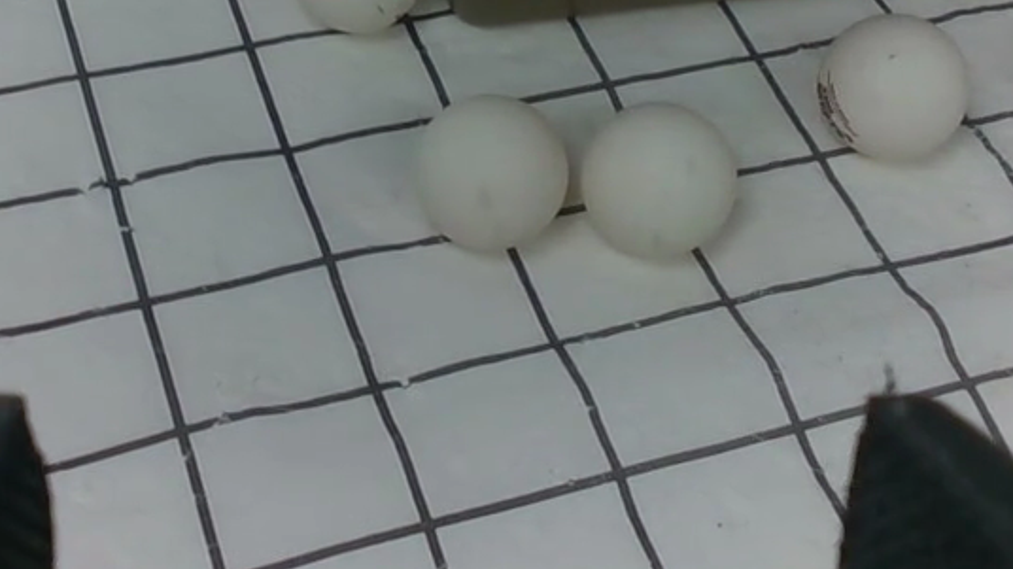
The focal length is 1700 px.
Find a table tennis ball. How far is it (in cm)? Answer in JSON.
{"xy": [898, 68], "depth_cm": 46.1}
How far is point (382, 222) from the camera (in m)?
0.453
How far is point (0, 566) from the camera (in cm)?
10.4
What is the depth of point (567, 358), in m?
0.429
